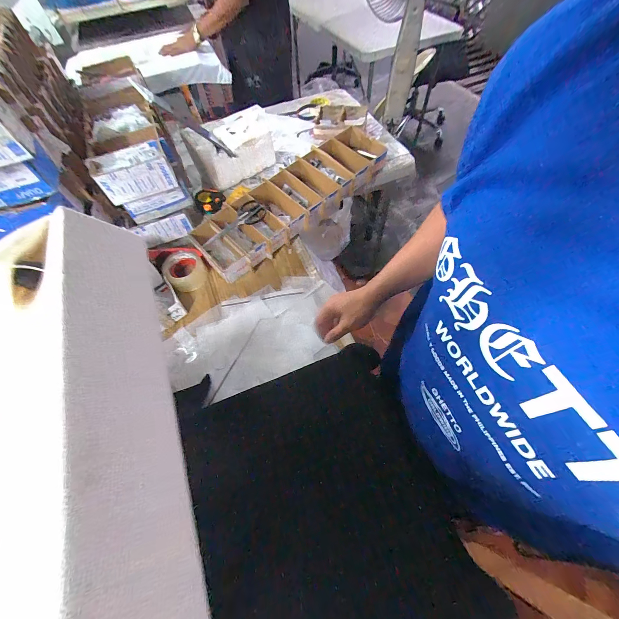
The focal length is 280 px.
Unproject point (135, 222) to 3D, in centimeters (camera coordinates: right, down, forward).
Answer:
(-46.5, -23.1, 73.9)

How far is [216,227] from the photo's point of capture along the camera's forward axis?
0.77m

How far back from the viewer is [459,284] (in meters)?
0.24

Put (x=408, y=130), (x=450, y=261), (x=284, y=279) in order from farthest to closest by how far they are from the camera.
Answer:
1. (x=408, y=130)
2. (x=284, y=279)
3. (x=450, y=261)

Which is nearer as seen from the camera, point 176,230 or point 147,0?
point 176,230

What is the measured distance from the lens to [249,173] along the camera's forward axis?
3.120 feet

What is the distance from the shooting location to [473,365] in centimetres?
25.0

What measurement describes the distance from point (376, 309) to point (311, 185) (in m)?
0.52

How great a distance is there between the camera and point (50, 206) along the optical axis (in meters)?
0.56

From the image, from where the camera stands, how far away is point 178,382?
615mm

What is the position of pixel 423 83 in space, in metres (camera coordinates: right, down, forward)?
(0.858, -1.707, 2.092)

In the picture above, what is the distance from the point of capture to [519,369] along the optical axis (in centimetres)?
20.3

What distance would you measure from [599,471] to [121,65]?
130.4 cm

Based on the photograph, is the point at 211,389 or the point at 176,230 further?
the point at 176,230

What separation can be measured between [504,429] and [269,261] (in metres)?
0.65

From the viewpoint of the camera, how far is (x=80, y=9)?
1216mm

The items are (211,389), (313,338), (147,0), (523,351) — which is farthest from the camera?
(147,0)

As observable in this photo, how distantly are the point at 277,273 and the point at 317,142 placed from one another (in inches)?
23.76

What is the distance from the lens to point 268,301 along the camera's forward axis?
0.71 meters

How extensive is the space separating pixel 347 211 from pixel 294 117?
471 millimetres

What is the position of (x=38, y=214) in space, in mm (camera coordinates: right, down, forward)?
(-546, -191, 560)

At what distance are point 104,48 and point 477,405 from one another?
2193 millimetres

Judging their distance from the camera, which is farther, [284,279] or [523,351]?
[284,279]
